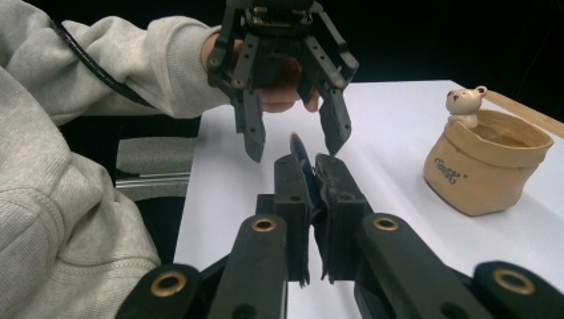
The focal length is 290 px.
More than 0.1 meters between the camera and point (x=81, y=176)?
yes

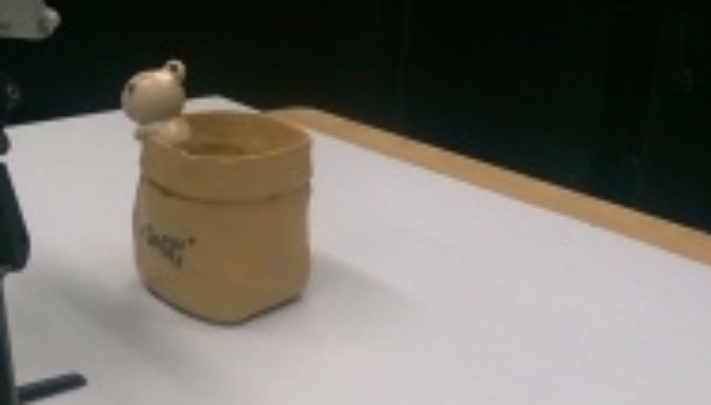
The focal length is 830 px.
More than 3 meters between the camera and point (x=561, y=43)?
no

